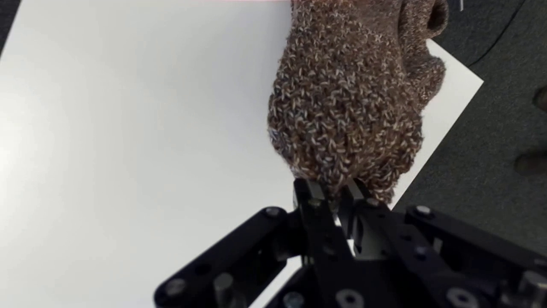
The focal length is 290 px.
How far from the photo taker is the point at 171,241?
572mm

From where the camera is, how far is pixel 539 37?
4.446ft

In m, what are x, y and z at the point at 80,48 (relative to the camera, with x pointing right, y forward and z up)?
(-0.298, 0.464, 0.166)

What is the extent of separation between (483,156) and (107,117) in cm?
170.6

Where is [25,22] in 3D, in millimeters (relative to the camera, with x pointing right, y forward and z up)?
(-370, 445, 200)

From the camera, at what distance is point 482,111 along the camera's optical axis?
56.24 inches

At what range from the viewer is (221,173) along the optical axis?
0.550 meters

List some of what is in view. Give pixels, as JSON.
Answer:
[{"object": "fleece blanket", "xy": [345, 93]}]

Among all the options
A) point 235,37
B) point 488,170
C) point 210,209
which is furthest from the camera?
point 488,170

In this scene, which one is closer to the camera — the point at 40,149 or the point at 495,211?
the point at 40,149

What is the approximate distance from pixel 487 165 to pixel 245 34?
158.3 centimetres

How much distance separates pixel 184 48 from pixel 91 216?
350 millimetres

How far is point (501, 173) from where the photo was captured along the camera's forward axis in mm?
1548

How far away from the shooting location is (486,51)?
134.2 cm

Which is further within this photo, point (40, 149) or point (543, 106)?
point (543, 106)

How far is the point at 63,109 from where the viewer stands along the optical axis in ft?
1.593

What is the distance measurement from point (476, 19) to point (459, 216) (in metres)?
0.988

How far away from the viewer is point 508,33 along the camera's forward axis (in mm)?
1329
